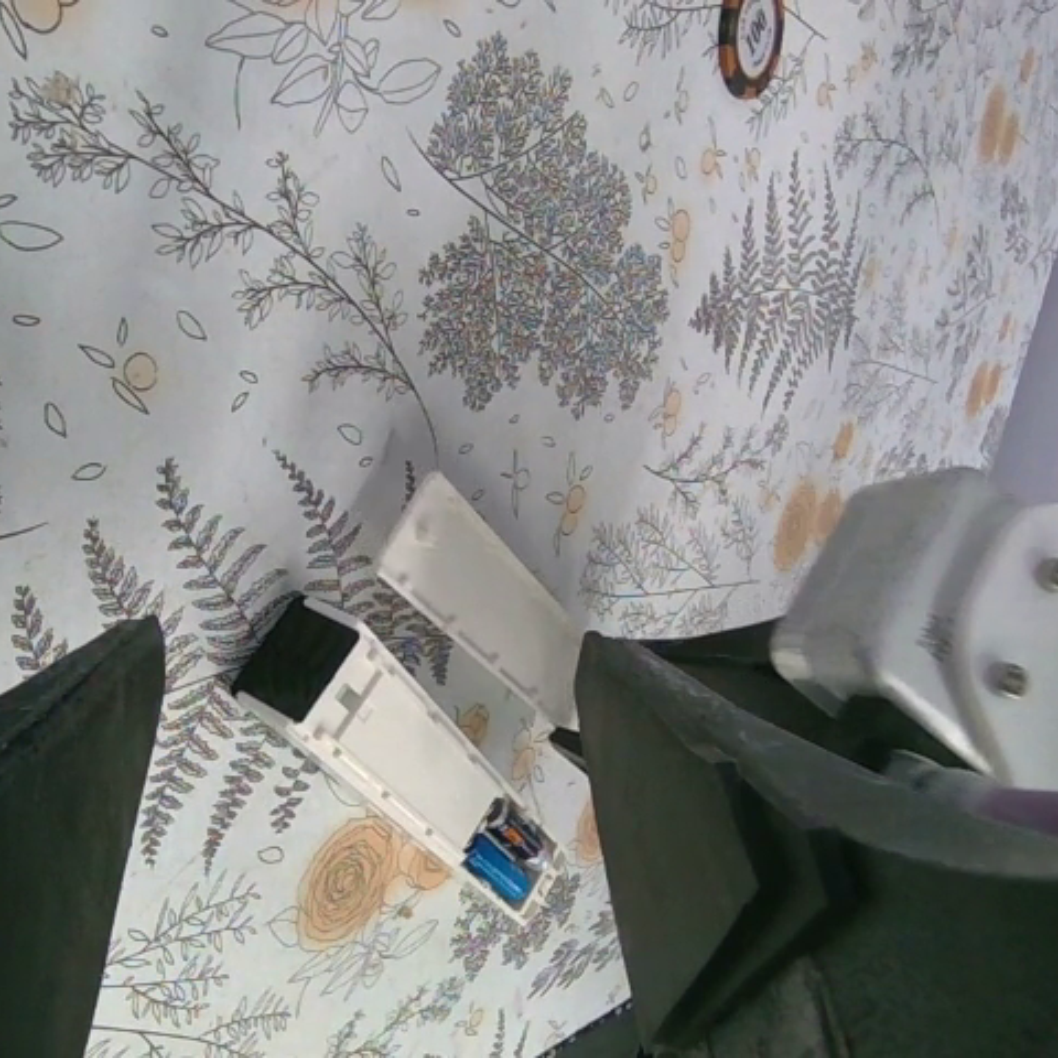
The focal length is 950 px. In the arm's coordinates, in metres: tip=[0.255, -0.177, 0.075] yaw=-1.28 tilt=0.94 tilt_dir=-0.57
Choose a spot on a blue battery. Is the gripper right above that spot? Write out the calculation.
Blue battery: pixel (486, 860)
Going straight down, the gripper lands at: (145, 558)
Offset right in the image ≈ 0.091 m
Offset up in the image ≈ -0.112 m
Image right, in the arm's axes = (cos(yaw), sin(yaw)) = (cos(-1.28), sin(-1.28)) = (0.287, -0.958)
Image up, in the arm's axes = (-sin(yaw), cos(yaw)) = (0.958, 0.287)
Move = offset right * image right + offset up * image up = 0.091 * (0.287, -0.958) + (-0.112) * (0.958, 0.287) = (-0.081, -0.119) m
Target = tip + move = (0.255, -0.177) + (-0.081, -0.119) = (0.174, -0.296) m
Length of the move = sqrt((-0.081)^2 + (-0.119)^2) = 0.144 m
Lined up (within 0.02 m)? 0.144 >= 0.02, so no
